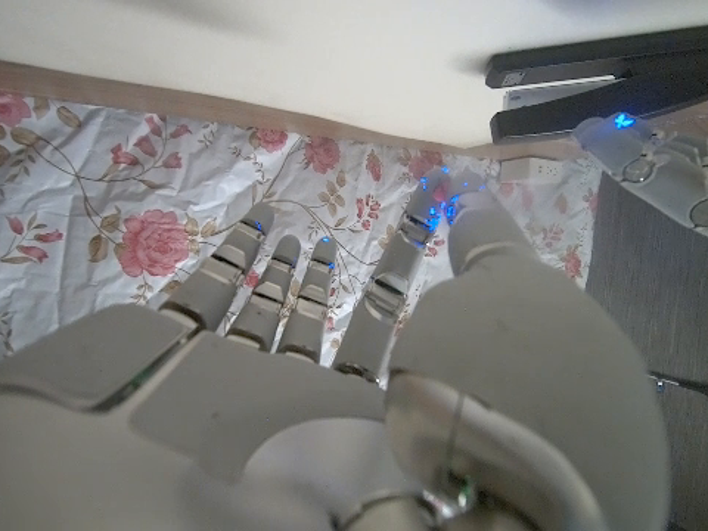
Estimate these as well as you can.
[request] the depth at the stapler at [621, 74]? Measure in cm. Format: JSON
[reply] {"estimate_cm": 25.0}
[request] Which of the spot at [695, 474] and the spot at [168, 31] is at the front, depth-wise? Format: JSON
[reply] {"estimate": "spot at [168, 31]"}
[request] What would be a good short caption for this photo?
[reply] Robot hand over a floral covering
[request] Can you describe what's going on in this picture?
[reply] A grey robotic hand reaches forward over a crinkled white covering printed with pink flowers and brownish leaves. Small blue markings glow on its fingertips, and part of another robotic finger enters from the right. A black stapler is near the top right, next to a pale surface.
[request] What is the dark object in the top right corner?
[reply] A black stapler
